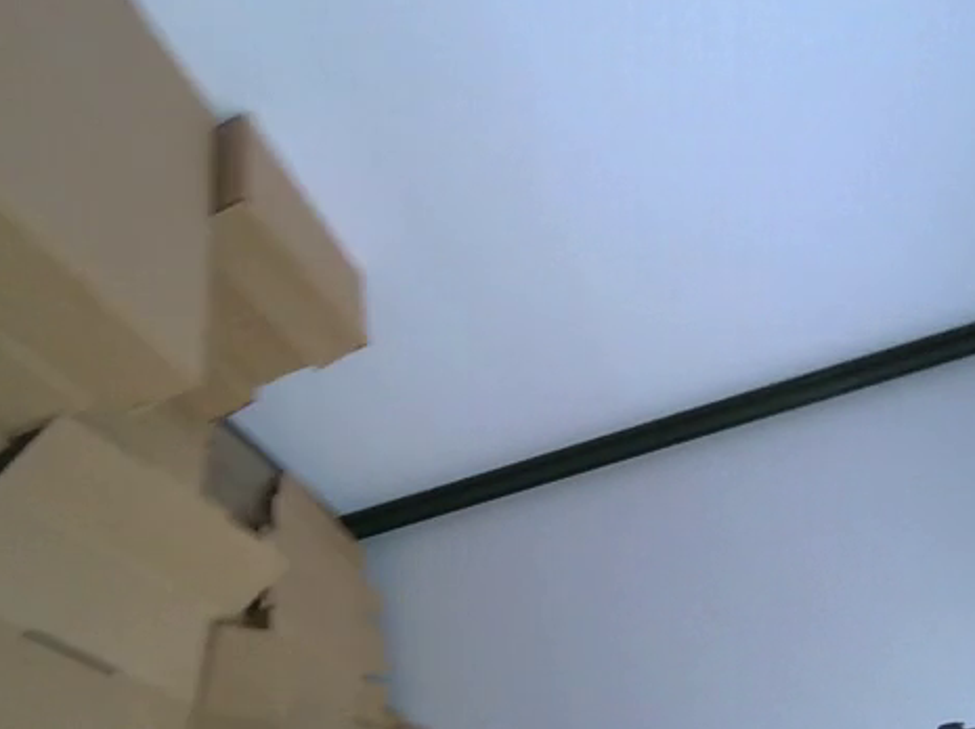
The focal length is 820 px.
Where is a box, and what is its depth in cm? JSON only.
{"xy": [84, 547], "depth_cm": 53.1}
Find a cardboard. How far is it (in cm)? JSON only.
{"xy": [38, 135], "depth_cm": 39.1}
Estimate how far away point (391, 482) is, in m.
1.08
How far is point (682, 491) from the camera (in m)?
1.04
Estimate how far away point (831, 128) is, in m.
0.73
